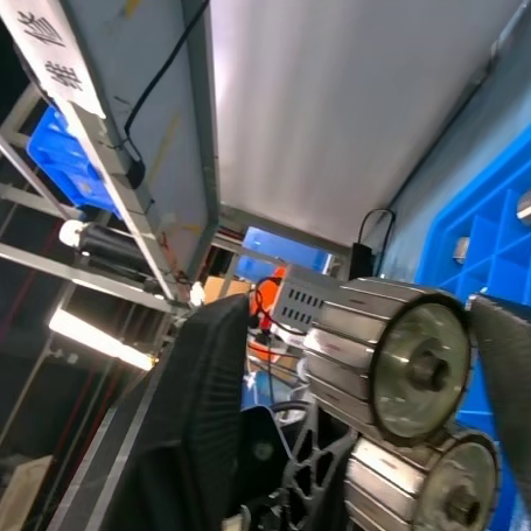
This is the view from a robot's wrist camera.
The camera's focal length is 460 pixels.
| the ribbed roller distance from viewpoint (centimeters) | 9.8 |
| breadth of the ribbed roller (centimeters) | 3.9 |
